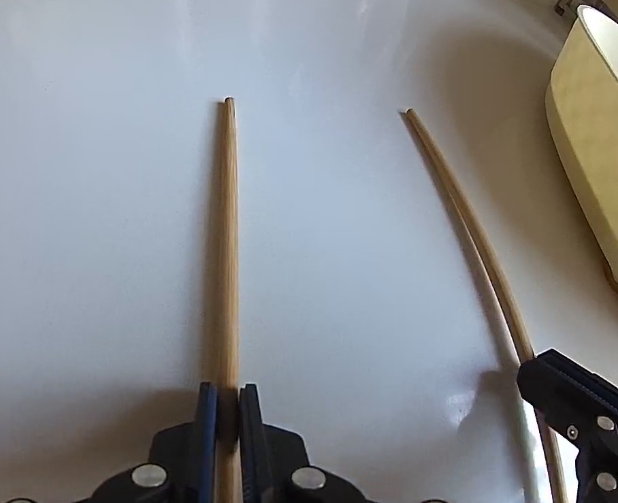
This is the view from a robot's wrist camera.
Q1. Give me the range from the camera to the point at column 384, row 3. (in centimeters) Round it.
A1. From the viewpoint of this photo, the point at column 384, row 3 is 27 cm away.

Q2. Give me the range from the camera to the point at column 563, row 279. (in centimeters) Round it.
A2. From the viewpoint of this photo, the point at column 563, row 279 is 19 cm away.

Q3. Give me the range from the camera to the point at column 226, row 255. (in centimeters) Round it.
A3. From the viewpoint of this photo, the point at column 226, row 255 is 14 cm away.

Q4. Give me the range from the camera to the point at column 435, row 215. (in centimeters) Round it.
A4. From the viewpoint of this photo, the point at column 435, row 215 is 18 cm away.

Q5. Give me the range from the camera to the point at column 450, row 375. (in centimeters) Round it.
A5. From the viewpoint of this photo, the point at column 450, row 375 is 15 cm away.

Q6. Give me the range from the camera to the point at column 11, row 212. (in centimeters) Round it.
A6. From the viewpoint of this photo, the point at column 11, row 212 is 13 cm away.

